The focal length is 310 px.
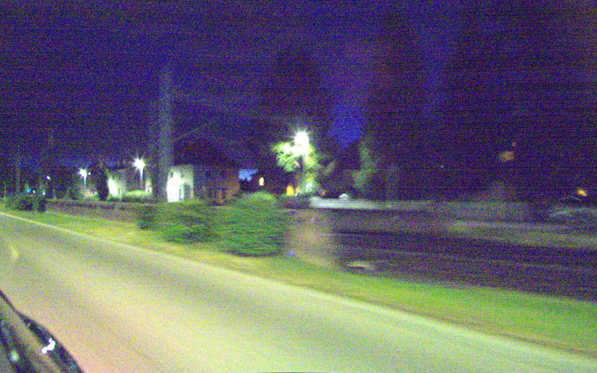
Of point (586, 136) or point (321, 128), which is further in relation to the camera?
point (321, 128)

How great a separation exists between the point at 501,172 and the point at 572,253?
10.2 meters

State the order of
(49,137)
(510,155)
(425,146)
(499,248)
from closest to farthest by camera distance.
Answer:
(499,248)
(510,155)
(425,146)
(49,137)

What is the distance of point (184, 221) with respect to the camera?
8219 mm

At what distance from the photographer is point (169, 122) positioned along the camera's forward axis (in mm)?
11675

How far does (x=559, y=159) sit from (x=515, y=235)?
7510 millimetres

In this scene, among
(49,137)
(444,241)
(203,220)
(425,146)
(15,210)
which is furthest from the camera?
(15,210)

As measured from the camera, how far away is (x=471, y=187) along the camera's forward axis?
20534 mm

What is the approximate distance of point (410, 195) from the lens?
20.6 m

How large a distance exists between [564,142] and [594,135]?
1218 millimetres

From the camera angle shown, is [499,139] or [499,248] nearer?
[499,248]

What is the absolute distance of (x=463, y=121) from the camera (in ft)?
64.5

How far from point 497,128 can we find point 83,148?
2992cm

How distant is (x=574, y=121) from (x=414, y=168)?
26.7ft

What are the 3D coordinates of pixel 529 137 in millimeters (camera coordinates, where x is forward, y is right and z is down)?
(16318, 12410, -2458)

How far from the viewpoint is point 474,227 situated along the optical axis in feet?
42.3

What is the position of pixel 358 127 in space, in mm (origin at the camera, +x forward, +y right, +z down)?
(22260, 4599, -4060)

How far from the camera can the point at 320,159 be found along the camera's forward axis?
2746cm

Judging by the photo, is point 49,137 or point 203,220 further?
point 49,137

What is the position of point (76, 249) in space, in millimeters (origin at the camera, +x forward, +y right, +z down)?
(8167, -5734, 1632)

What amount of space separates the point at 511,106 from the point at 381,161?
26.3 ft

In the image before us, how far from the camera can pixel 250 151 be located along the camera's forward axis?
28513 millimetres

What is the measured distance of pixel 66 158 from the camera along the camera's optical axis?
37154 millimetres
